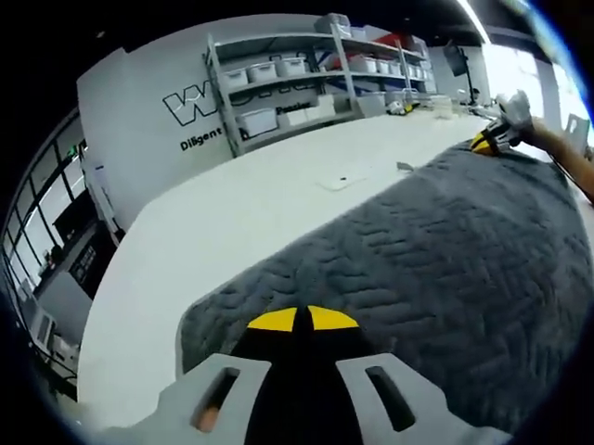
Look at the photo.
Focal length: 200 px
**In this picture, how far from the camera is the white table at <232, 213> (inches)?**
11.5 inches

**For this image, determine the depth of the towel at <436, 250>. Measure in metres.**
0.119 metres

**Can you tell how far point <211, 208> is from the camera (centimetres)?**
34.0 centimetres

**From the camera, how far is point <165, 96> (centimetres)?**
153.5 centimetres

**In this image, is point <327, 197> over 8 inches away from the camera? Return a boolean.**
true

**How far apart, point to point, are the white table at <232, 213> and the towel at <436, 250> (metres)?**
0.271 metres

